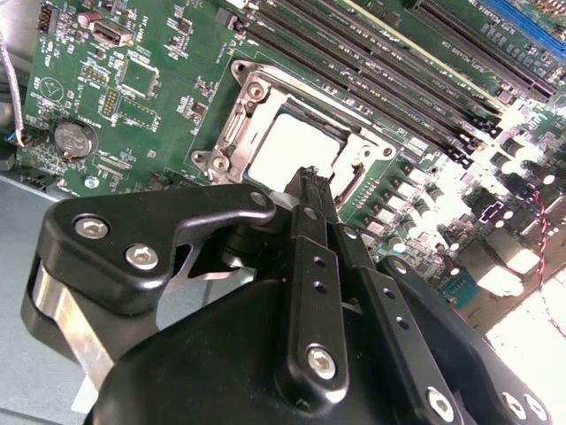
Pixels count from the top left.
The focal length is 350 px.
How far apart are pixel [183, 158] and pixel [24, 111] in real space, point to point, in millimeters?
Around 90 millimeters, point to point.

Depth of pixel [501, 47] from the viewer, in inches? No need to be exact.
About 7 inches.

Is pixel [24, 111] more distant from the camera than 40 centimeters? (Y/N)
N

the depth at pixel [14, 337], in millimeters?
That's 143 millimeters.

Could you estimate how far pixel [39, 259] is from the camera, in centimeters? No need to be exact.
I'd say 7 centimeters.

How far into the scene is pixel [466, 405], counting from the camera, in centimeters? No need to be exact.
8 centimeters, roughly.

